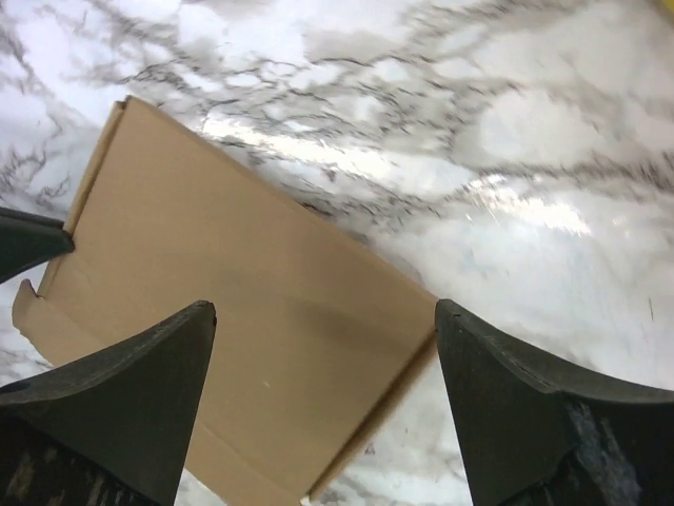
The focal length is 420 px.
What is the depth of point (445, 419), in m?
0.264
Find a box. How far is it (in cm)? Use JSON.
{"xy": [323, 337], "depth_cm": 20.6}
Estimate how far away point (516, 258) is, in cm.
24.6
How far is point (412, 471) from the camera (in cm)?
27.1
